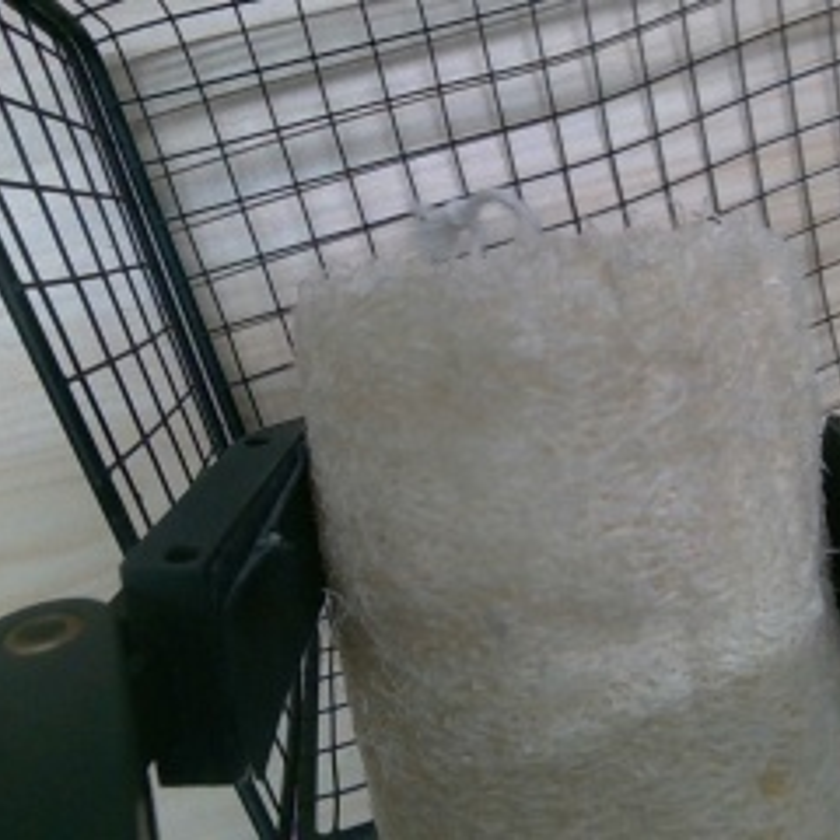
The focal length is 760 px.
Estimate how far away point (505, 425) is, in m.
0.074
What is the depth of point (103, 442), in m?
0.179
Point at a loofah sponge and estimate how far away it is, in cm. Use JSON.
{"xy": [565, 407], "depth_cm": 7.2}
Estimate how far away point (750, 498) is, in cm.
7.7
